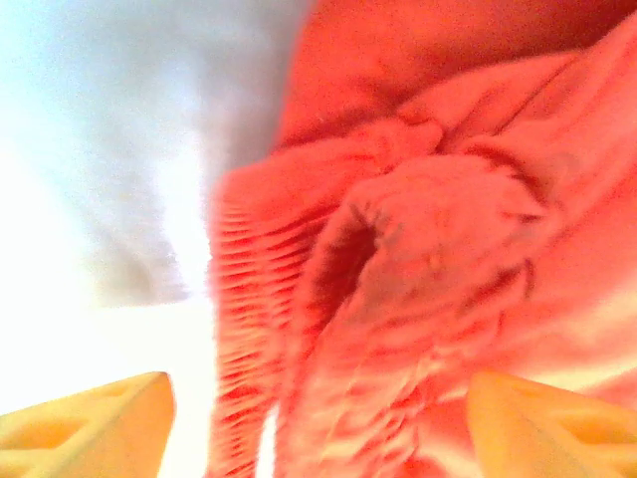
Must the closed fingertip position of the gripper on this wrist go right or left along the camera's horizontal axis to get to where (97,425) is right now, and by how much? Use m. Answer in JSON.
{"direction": "left", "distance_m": 0.038}

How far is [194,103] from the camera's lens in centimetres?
7.7

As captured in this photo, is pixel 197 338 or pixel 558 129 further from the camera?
pixel 197 338

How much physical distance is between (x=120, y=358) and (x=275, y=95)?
82 mm

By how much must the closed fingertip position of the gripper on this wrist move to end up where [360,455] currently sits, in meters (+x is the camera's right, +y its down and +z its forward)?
(0.010, 0.019, 0.007)

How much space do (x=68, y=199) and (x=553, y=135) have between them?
94mm

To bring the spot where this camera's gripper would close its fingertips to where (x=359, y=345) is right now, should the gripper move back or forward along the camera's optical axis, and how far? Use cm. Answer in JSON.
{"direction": "back", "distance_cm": 1.8}

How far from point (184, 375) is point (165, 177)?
67 millimetres

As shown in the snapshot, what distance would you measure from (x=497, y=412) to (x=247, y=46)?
0.088 m

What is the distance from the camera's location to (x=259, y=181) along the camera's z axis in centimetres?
7.8

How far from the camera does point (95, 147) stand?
0.075 meters

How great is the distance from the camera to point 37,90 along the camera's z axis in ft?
0.219

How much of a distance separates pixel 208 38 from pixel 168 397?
0.076 m

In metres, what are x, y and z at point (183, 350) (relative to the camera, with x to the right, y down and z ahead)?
(-0.040, 0.031, 0.114)

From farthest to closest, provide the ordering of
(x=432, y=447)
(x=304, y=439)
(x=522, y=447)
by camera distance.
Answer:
(x=432, y=447) > (x=304, y=439) > (x=522, y=447)

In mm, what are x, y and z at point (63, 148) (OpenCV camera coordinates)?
(-48, -18, 73)

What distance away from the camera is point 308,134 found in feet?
0.270

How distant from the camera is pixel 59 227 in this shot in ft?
0.266

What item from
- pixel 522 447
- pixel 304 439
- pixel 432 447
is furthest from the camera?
pixel 432 447

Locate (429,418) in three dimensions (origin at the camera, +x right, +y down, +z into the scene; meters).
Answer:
(0.032, 0.050, 0.111)

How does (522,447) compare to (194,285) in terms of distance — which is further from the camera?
(194,285)

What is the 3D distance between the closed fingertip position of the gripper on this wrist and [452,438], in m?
0.048

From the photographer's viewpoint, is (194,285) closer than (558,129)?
No

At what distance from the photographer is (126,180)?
0.081 m

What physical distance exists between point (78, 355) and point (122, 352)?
0.011 meters

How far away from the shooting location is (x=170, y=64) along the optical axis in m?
0.072

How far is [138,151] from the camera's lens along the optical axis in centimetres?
7.9
